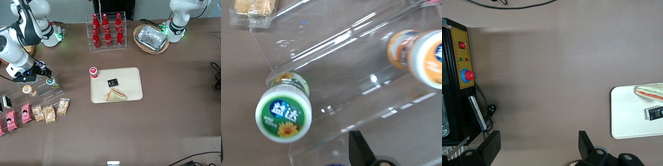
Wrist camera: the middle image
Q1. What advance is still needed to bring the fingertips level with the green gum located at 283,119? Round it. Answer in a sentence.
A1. In the pointing direction, the distance still to close between the jaws and the green gum located at 283,119 is 5 cm.

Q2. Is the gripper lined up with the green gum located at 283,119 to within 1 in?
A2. Yes

